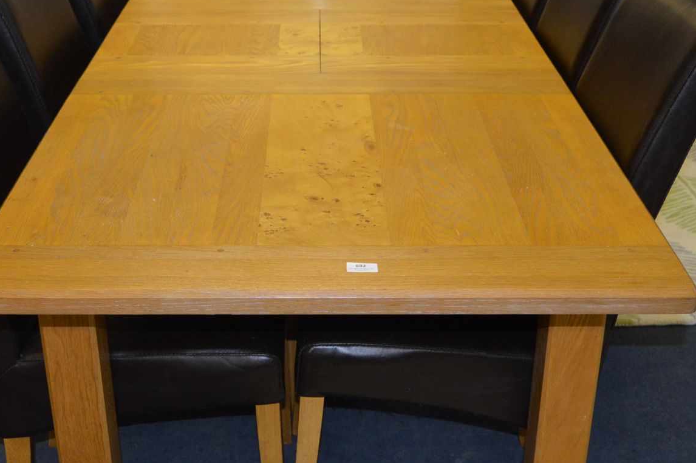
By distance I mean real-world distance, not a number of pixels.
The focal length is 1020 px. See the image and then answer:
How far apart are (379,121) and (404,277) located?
50cm

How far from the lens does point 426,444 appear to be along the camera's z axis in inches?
78.4

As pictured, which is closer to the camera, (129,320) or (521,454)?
(129,320)

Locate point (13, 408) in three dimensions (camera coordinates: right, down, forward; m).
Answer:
(-0.51, 0.27, 1.53)

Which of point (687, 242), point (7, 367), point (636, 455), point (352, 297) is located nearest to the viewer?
point (352, 297)

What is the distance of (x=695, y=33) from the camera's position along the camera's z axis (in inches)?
56.2

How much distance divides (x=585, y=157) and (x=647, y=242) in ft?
0.86

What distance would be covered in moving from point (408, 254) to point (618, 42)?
0.67m

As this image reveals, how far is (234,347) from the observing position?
59.8 inches

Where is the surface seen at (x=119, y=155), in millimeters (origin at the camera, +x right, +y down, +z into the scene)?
(-340, -113, 1510)

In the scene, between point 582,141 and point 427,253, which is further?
point 582,141

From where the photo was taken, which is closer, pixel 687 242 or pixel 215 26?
pixel 215 26

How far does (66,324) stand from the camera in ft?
4.43

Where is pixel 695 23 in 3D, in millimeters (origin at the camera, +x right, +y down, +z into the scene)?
(487, -292, 1448)

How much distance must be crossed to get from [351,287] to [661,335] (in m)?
1.33

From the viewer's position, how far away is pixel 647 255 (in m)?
1.27

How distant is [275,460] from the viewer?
5.42 ft

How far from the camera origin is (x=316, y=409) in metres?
1.61

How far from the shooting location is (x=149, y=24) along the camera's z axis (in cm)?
208

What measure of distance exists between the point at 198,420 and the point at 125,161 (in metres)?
0.73

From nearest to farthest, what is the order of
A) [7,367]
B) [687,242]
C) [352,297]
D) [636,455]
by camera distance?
[352,297]
[7,367]
[636,455]
[687,242]

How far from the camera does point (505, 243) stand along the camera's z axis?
50.8 inches

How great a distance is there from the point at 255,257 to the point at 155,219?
17 cm
